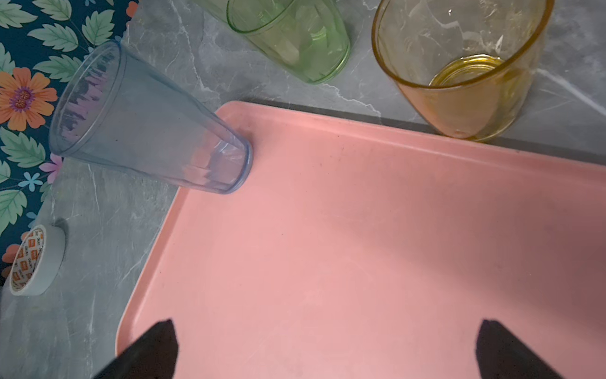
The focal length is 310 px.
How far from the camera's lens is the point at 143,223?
399 millimetres

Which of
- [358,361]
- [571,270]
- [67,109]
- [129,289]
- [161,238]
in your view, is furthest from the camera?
[129,289]

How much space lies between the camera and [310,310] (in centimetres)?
24.3

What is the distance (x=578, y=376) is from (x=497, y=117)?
0.419 feet

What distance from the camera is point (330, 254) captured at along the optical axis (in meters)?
0.245

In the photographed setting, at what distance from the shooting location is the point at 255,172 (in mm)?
311

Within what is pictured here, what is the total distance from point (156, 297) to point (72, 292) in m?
0.181

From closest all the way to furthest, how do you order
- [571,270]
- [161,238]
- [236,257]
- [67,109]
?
[571,270], [67,109], [236,257], [161,238]

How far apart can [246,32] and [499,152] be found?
192 millimetres

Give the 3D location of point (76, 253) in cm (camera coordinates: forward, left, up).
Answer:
(46.5, 31.0, -7.9)

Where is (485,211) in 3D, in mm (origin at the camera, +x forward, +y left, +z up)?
(193, -115, -12)

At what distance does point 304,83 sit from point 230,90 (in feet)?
0.363

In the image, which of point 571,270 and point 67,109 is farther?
point 67,109

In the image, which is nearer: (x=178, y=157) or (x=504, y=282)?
(x=504, y=282)

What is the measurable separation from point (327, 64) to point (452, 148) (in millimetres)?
131

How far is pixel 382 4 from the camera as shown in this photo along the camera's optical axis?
16.5 cm

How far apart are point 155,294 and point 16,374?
28.0 cm

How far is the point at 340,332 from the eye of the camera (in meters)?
0.227

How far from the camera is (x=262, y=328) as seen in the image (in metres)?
0.263

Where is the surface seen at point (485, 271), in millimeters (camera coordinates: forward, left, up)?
(186, -109, -45)

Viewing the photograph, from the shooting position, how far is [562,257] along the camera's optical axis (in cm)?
16.7

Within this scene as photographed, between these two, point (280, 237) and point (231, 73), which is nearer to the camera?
point (280, 237)

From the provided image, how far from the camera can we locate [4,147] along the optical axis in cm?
58.8
